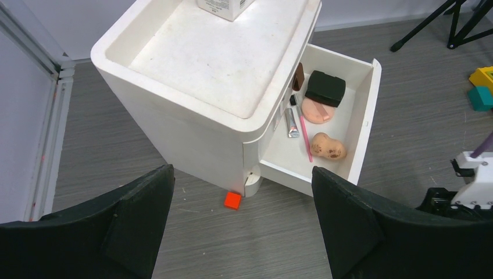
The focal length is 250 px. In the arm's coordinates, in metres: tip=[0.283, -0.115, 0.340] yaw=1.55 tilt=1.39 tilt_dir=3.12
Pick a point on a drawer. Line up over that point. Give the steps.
Drawer: pixel (321, 57)
Going straight down, the gripper lands at: (242, 244)
Offset right in the picture ≈ 0.138 m
Offset up in the picture ≈ 0.290 m
Picture right, in the arm's axes = (cos(yaw), sin(yaw)) = (cos(1.55), sin(1.55)) = (0.021, 1.000)
Picture up, in the arm's axes = (-sin(yaw), cos(yaw)) = (-1.000, 0.021)
Move = offset right × picture right + offset up × picture up = 0.138 × (0.021, 1.000) + 0.290 × (-1.000, 0.021) = (-0.287, 0.144) m
Goal = tip + move = (0.283, -0.115) + (-0.287, 0.144) = (-0.004, 0.029) m
Length of the move = √((-0.287)² + 0.144²) = 0.321 m
Lined up before the move (within 0.02 m)? 0.321 ≥ 0.02, so no
